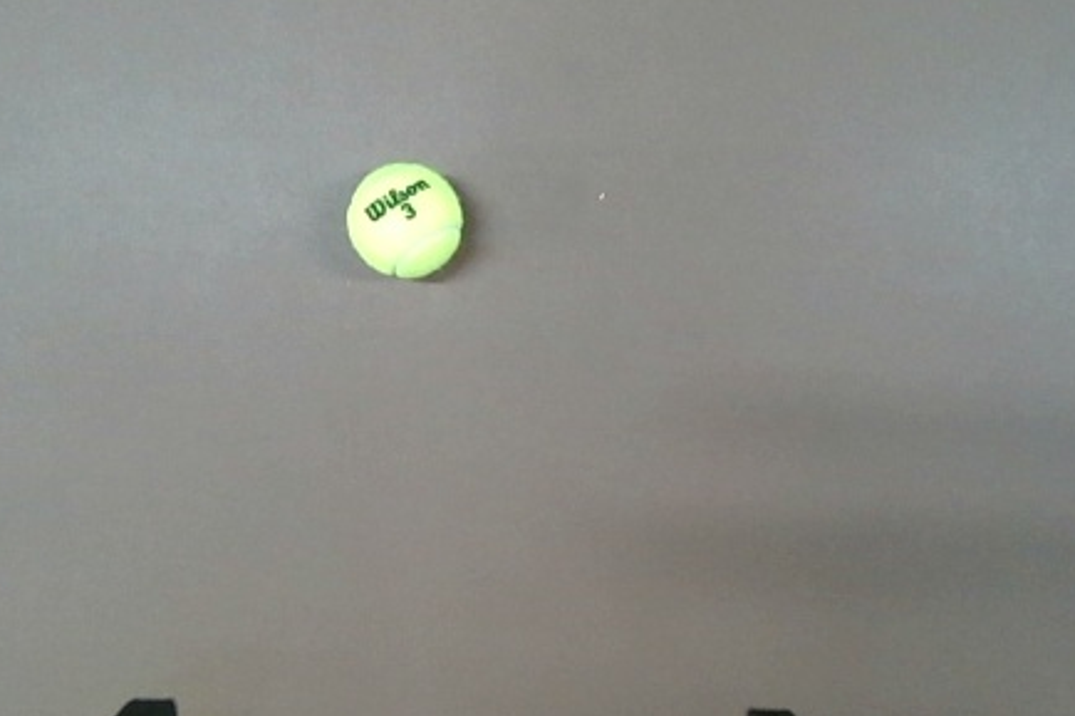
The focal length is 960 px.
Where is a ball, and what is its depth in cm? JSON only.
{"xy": [402, 216], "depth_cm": 55.8}
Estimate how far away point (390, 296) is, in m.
0.623
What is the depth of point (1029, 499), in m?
0.631
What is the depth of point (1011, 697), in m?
0.649
